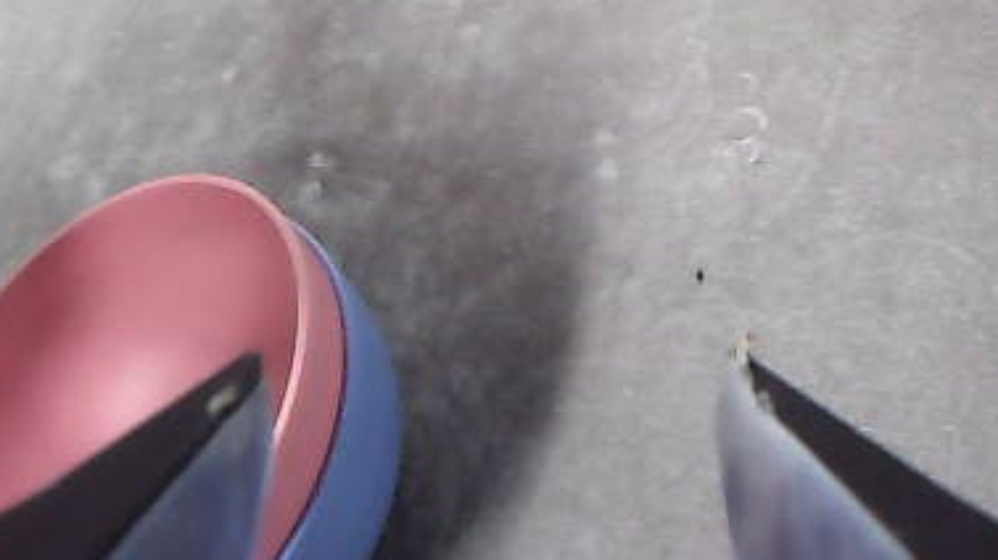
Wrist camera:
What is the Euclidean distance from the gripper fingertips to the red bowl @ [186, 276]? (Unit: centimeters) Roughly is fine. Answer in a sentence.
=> The gap between the jaw tips and the red bowl @ [186, 276] is about 28 centimeters.
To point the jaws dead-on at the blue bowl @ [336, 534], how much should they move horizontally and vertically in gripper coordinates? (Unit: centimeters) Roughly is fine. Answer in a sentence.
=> To line the gripper up with the blue bowl @ [336, 534] in its own frame, it should move 4 centimeters left and 13 centimeters down.
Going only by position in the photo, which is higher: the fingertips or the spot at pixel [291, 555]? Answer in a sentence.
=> The fingertips are higher in the photo.
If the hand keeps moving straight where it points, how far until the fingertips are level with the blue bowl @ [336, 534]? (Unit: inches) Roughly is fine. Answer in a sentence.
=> Counting only the direction the gripper points, the blue bowl @ [336, 534] is ahead of the jaw tips by 6 inches.
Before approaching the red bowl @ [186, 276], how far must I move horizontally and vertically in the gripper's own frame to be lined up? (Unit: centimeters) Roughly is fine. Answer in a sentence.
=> To center the red bowl @ [186, 276] on the tool axis, the gripper moves 10 centimeters left and 10 centimeters down.
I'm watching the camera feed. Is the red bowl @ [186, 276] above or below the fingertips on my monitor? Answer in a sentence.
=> The red bowl @ [186, 276] appears above the fingertips in the image.
